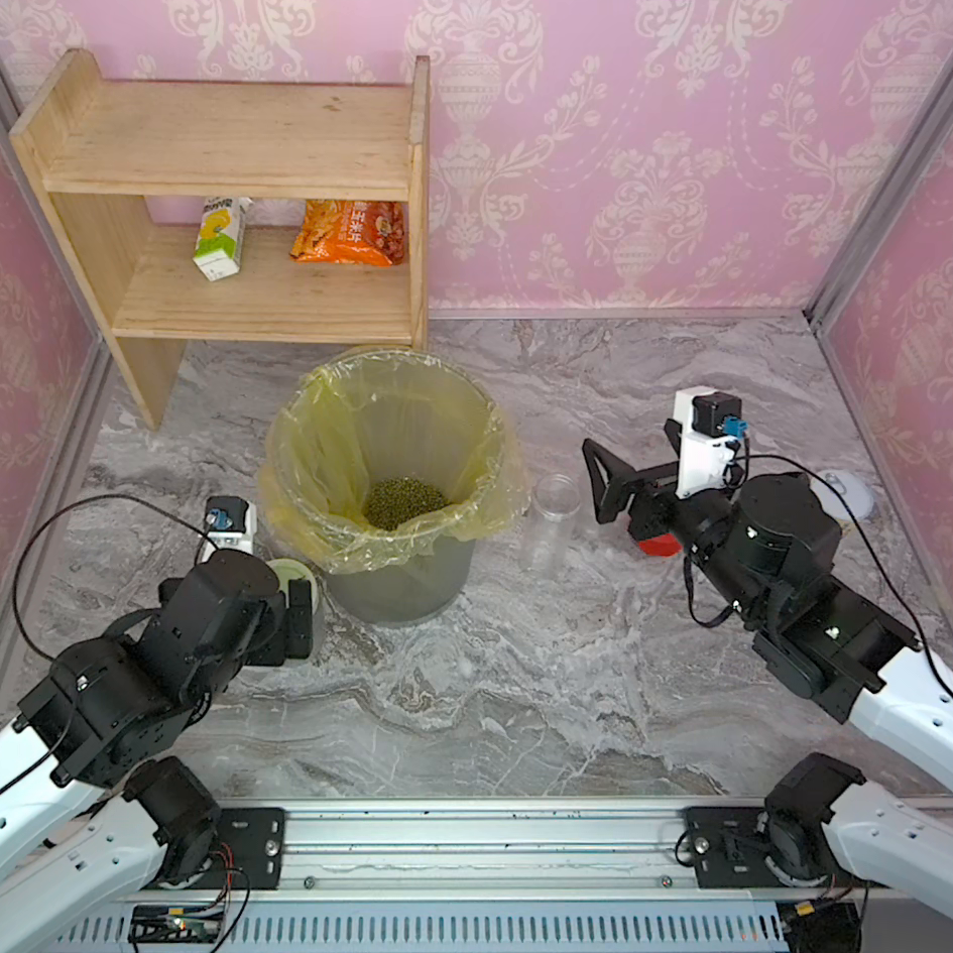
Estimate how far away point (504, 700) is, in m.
0.850
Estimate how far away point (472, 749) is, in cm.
81.8
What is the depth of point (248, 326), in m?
0.923
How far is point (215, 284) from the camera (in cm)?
97.0
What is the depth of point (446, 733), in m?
0.827
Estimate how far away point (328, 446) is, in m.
0.847
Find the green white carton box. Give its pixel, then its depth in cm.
(218, 252), 94.2 cm
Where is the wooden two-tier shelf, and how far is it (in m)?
(137, 280), 0.979 m
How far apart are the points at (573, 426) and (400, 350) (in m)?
0.379
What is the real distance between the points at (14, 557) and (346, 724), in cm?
52.7
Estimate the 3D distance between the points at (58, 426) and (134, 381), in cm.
23.5
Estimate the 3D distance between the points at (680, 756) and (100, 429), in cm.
87.3
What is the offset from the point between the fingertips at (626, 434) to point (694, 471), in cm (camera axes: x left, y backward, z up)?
-2.9, 10.4, -2.5
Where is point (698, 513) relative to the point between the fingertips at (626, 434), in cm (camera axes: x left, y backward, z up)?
-3.3, 10.2, -6.1
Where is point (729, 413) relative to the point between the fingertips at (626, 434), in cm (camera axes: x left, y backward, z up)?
-4.7, 13.2, 2.5
